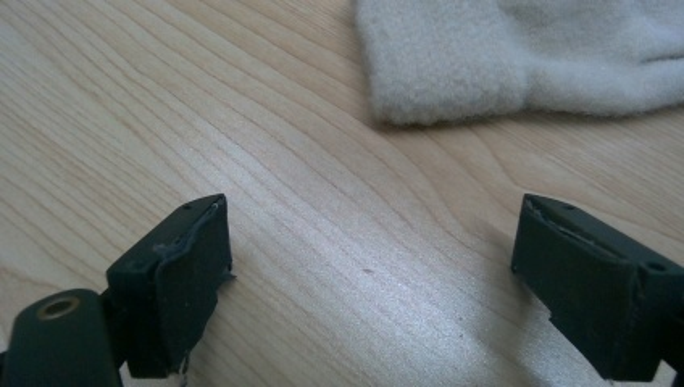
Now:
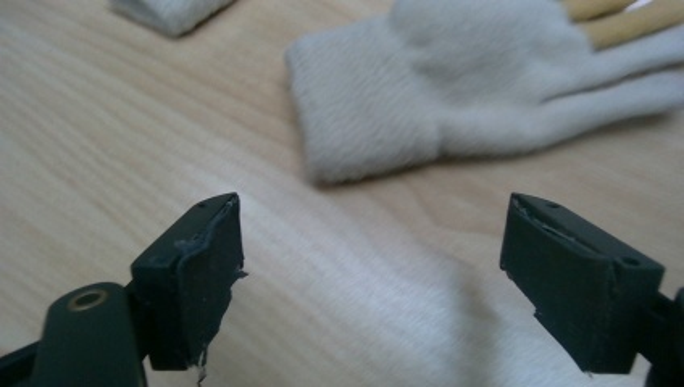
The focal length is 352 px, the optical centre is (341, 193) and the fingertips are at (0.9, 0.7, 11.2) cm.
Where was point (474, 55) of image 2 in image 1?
[571, 0]
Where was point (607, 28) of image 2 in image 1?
out of view
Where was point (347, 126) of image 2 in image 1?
[423, 61]
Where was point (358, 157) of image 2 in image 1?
[434, 96]
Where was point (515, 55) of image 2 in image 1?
[617, 5]
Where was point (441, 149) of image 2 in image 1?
[527, 99]
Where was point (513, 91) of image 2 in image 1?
[613, 45]
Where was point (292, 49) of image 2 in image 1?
out of view
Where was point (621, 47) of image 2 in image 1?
out of view
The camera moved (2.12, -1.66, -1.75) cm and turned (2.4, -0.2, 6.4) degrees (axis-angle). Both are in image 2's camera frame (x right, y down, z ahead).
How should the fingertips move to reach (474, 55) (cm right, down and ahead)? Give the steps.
In image 1: (571, 0)
Lens distortion: small
Without the rotation = (571, 0) rotated by (-2.4, 0.2, -6.4) degrees = (546, -5)
Shift in x = 546 - 474 = 72 px
Pixels from centre = 546 - 341 = 205 px
Depth = (focal length * move right - pixels from centre * move ahead) / shift = (352 * 2.12 - 205 * (-1.75)) / 72 = (746.24 - (-358.75)) / 72 = 1104.99 / 72 = 15.3 cm
Right of the camera = (x - centre x) * depth / focal length = (474 - 341) * 15.3 / 352 = 5.8 cm
Down from the camera = (y - centre y) * depth / focal length = (55 - 193) * 15.3 / 352 = -6.0 cm
Offset = (right, down, depth) - fingertips = (5.8, -6.0, 15.3) - (0.9, 0.7, 11.2) = (4.9, -6.7, 4.1) cm
Between the fingers? no
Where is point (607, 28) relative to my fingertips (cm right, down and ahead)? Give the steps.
In image 1: out of view, so can't triangulate
Estimated depth ~ 16.3 cm
Right of the camera ~ 12.5 cm
Down from the camera ~ -7.7 cm
Offset = (right, down, depth) - fingertips = (12.5, -7.7, 16.3) - (0.9, 0.7, 11.2) = (11.6, -8.4, 5.1) cm
Between the fingers? no
